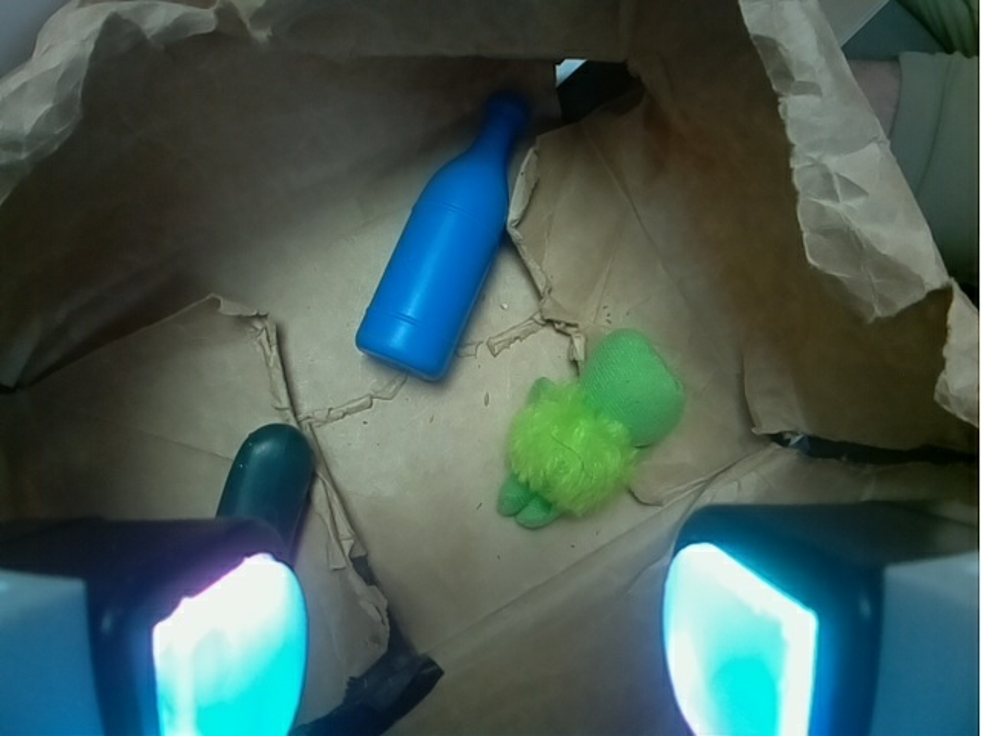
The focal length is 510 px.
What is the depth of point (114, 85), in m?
0.12
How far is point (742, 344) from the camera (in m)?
0.19
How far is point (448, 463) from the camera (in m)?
0.19
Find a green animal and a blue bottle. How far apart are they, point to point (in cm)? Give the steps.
Green animal: at (592, 431), depth ≈ 16.1 cm
Blue bottle: at (440, 258), depth ≈ 17.1 cm
Gap in the image plane ≈ 7.6 cm
Depth gap = 17.1 - 16.1 = 1.0 cm
Total distance = sqrt(gap in the image plane^2 + depth gap^2) = sqrt(7.6^2 + 1.0^2) = 7.7 cm
